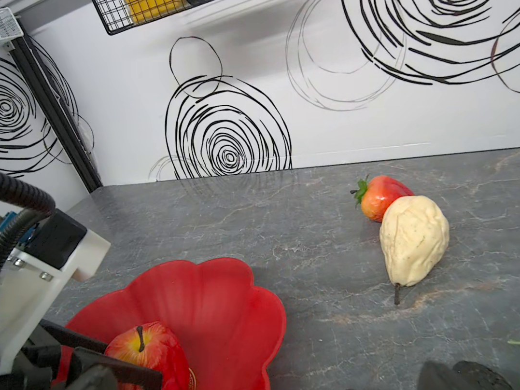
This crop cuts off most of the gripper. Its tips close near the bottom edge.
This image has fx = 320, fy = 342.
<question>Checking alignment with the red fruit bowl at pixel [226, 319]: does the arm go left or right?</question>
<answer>left</answer>
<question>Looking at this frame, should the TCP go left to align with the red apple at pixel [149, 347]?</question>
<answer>yes</answer>
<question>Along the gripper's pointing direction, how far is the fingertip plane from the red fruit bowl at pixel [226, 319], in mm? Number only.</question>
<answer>190</answer>
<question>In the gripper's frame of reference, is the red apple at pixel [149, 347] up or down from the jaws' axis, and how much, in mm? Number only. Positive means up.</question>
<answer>-137</answer>
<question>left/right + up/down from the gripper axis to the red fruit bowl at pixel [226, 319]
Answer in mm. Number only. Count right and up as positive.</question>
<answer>[-38, -176]</answer>
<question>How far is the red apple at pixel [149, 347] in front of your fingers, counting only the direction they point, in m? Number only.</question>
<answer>0.125</answer>
